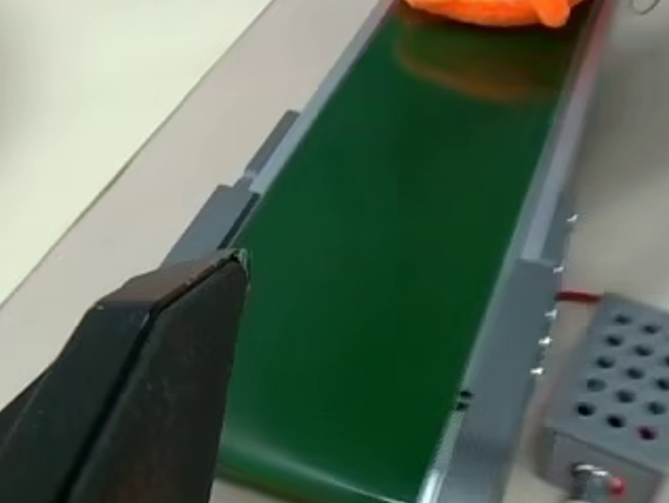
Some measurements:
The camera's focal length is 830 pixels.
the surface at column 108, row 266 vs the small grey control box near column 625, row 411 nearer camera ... the small grey control box near column 625, row 411
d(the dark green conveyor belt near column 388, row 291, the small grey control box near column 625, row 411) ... 7.7 cm
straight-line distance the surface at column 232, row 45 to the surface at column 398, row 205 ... 20.8 cm
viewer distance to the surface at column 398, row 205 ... 24.3 cm
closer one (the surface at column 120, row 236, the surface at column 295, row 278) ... the surface at column 295, row 278
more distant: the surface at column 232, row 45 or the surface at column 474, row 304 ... the surface at column 232, row 45
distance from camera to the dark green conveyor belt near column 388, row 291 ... 22.2 cm
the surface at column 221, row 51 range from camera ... 41.5 cm
